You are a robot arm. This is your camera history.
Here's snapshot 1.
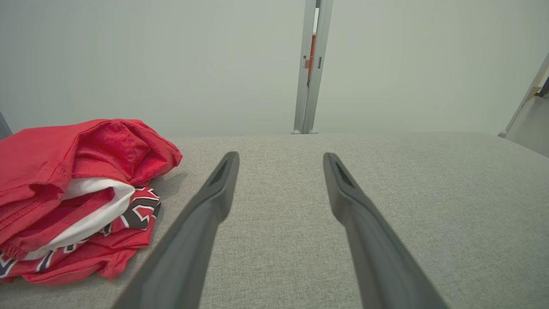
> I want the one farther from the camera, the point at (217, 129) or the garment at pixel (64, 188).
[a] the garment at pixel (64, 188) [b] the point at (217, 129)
[b] the point at (217, 129)
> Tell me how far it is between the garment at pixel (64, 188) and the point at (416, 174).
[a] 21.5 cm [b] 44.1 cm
[b] 44.1 cm
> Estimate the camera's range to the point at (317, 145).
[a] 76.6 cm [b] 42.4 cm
[b] 42.4 cm
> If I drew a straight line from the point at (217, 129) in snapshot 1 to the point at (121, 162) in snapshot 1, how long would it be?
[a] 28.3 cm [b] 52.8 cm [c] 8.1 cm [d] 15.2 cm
[b] 52.8 cm
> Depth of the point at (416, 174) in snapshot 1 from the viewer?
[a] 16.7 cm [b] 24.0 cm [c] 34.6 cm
[c] 34.6 cm
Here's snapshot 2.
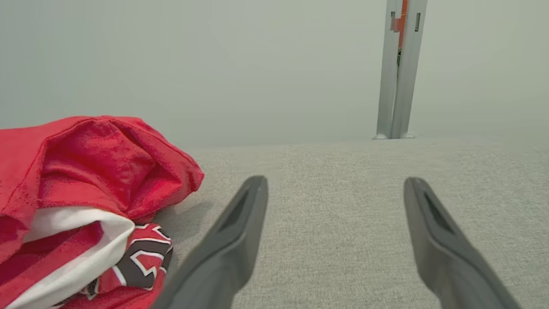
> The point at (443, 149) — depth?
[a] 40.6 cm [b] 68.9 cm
[a] 40.6 cm
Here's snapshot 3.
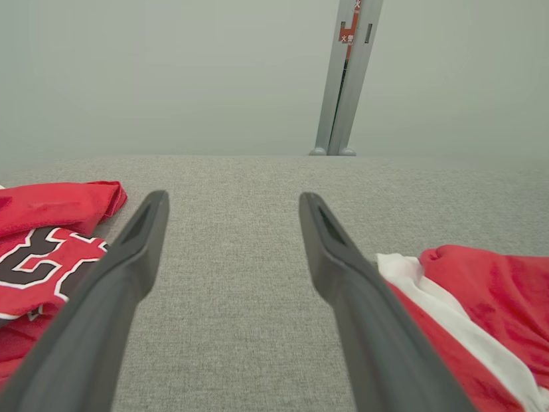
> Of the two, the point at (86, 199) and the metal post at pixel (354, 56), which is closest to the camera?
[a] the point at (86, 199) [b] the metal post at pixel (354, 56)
[a] the point at (86, 199)
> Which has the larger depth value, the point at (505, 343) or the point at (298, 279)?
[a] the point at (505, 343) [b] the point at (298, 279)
[b] the point at (298, 279)
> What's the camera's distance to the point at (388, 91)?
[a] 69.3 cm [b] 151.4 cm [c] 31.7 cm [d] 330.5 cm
[a] 69.3 cm
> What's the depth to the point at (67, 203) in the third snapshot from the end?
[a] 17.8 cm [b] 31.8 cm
[a] 17.8 cm
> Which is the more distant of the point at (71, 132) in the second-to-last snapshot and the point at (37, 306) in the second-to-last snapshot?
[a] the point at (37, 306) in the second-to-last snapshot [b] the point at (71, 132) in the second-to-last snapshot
[b] the point at (71, 132) in the second-to-last snapshot
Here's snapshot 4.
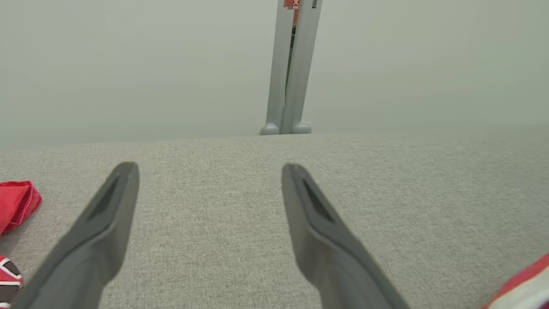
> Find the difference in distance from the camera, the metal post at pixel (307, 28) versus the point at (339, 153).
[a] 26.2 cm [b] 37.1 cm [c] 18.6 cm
[a] 26.2 cm
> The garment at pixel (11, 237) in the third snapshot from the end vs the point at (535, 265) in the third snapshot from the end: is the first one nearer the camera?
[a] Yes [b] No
[a] Yes
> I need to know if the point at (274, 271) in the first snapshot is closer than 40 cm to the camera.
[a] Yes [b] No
[a] Yes
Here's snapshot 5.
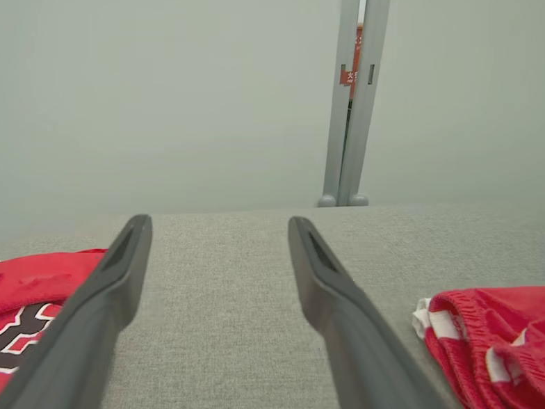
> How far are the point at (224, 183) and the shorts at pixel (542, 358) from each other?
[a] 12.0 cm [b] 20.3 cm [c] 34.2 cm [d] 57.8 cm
[d] 57.8 cm
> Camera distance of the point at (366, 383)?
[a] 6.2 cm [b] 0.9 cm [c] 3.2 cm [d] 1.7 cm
[a] 6.2 cm
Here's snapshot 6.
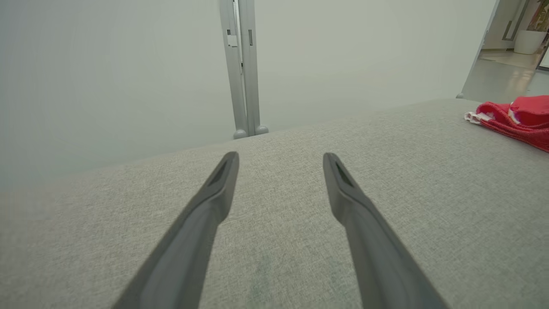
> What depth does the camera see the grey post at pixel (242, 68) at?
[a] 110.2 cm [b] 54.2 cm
[b] 54.2 cm
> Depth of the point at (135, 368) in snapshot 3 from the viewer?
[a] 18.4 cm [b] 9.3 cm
[a] 18.4 cm
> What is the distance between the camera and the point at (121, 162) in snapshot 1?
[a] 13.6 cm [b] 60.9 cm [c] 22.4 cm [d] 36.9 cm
[c] 22.4 cm
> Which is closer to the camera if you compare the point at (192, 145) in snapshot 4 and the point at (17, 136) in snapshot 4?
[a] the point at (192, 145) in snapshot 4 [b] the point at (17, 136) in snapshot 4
[a] the point at (192, 145) in snapshot 4
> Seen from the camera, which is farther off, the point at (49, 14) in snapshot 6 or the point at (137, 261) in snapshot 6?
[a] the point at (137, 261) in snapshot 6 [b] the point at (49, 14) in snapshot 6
[b] the point at (49, 14) in snapshot 6
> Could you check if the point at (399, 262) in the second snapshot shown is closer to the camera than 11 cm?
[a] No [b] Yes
[a] No
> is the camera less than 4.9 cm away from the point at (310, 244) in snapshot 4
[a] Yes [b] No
[b] No
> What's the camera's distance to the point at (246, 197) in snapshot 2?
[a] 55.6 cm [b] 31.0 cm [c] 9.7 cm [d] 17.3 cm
[c] 9.7 cm
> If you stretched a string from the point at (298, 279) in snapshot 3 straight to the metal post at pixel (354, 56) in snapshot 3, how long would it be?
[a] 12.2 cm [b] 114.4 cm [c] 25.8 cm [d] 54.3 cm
[d] 54.3 cm
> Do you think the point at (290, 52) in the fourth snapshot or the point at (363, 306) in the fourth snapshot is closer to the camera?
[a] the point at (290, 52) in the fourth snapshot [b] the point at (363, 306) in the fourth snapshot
[b] the point at (363, 306) in the fourth snapshot
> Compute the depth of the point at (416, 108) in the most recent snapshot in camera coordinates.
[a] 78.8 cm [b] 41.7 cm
[b] 41.7 cm
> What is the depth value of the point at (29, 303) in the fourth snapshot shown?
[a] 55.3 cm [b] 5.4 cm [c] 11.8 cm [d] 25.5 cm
[b] 5.4 cm
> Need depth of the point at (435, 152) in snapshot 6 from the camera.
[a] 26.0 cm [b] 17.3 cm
[a] 26.0 cm
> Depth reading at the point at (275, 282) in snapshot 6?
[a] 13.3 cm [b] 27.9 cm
[a] 13.3 cm
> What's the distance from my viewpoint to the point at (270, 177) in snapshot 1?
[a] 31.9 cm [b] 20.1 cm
[a] 31.9 cm
